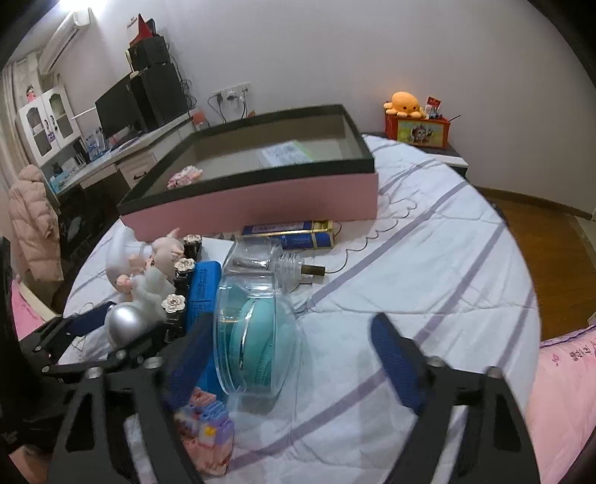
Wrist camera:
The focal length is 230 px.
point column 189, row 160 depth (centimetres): 37
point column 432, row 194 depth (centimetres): 22
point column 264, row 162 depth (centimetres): 25
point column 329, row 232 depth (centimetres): 18
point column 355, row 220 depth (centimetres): 21
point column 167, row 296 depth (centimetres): 13
